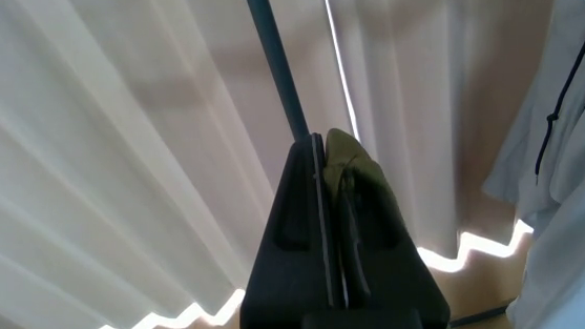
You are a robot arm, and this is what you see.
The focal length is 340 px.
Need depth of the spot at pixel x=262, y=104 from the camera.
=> 0.621 metres
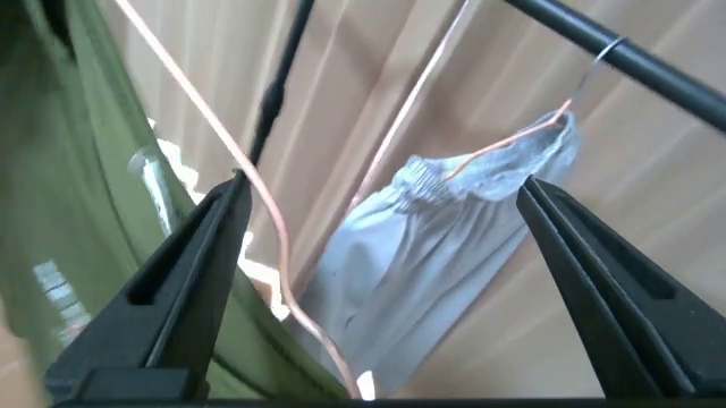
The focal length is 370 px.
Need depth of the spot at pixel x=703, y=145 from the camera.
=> 0.451 metres
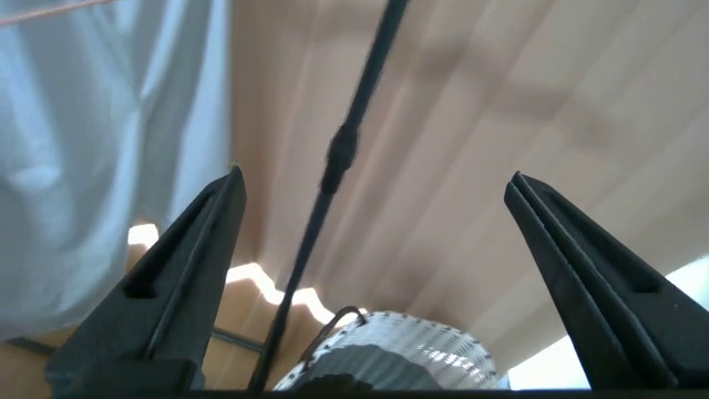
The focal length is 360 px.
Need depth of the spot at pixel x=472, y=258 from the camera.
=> 0.838 metres
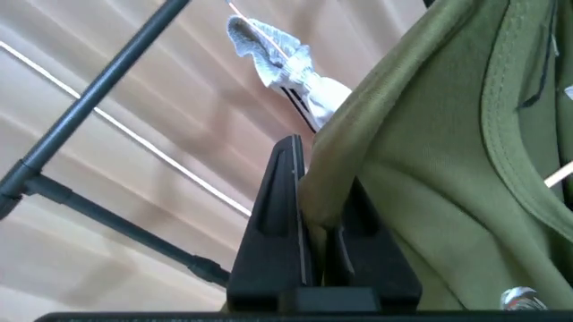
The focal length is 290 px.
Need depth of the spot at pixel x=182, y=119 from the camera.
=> 0.615 metres
